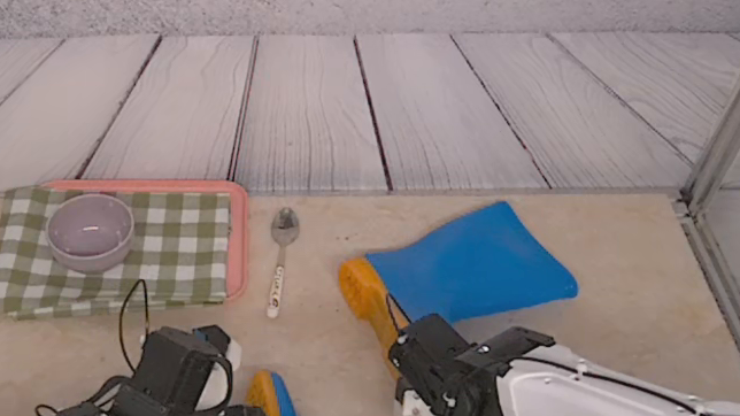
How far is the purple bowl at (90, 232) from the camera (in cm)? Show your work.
Real size: about 11.8 cm
Endpoints: (46, 225), (134, 240)
Apparent size = sqrt((134 - 46)^2 + (240 - 225)^2) = 89 px
Focal length: about 870 px
Distance = focal length * real size / apparent size = 870 * 11.8 / 89 = 115.3 cm
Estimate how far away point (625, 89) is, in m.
1.139
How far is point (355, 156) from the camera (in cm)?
122.7
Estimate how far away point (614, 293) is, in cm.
111.8
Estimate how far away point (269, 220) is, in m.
1.199
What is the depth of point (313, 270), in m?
1.140
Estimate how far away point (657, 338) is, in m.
1.078
